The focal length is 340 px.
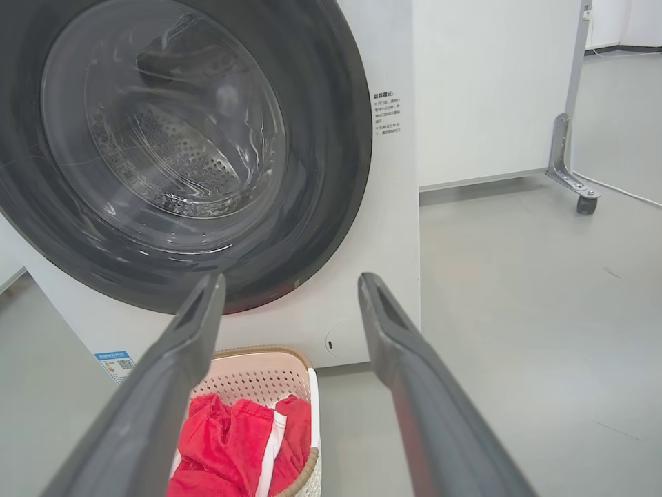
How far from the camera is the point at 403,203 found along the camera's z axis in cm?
45.9

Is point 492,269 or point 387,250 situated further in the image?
point 492,269

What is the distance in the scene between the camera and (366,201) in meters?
0.45

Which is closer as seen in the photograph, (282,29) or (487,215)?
(282,29)

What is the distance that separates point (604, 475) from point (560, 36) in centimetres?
100.5

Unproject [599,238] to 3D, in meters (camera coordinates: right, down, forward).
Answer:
(0.612, -0.022, 0.811)

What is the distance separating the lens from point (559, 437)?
1.415 ft

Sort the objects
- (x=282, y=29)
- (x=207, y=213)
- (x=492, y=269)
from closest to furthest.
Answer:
(x=282, y=29) < (x=207, y=213) < (x=492, y=269)

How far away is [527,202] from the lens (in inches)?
40.85

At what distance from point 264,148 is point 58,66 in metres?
0.24

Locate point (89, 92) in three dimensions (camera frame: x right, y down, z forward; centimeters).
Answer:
(-28.8, -18.7, 39.3)

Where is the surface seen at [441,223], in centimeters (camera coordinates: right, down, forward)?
(31.7, -7.2, 101.2)

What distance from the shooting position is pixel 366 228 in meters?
0.47

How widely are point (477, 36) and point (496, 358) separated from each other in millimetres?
803

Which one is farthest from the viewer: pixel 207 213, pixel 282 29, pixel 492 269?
pixel 492 269

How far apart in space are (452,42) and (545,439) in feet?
2.99

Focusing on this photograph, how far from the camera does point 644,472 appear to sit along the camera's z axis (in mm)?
371

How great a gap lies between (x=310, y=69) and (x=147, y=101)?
21.1 cm

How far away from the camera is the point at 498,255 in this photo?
827mm

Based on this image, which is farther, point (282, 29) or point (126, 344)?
point (126, 344)

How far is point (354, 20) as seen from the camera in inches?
14.46

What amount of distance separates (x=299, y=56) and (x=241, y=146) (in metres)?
0.14

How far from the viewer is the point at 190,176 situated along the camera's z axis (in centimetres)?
47.0
